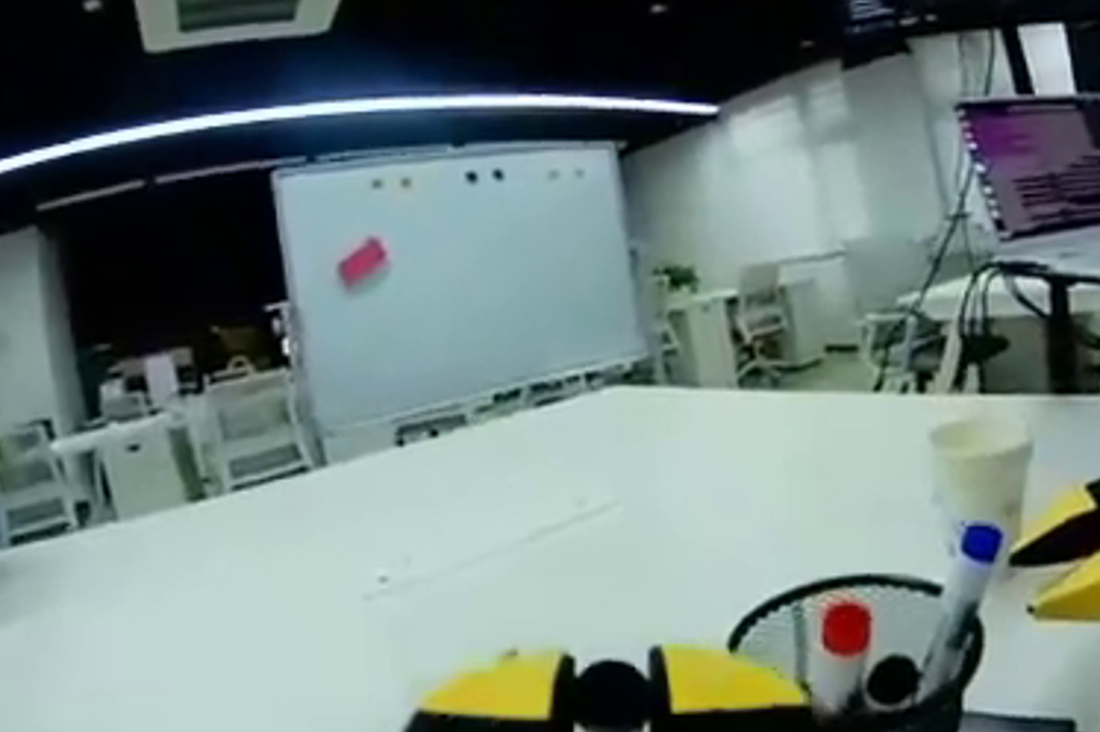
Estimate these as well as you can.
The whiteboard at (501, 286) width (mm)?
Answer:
587
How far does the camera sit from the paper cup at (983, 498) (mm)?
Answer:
319
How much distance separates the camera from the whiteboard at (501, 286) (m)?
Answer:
1.470
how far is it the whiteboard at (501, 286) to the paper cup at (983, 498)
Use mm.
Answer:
1274
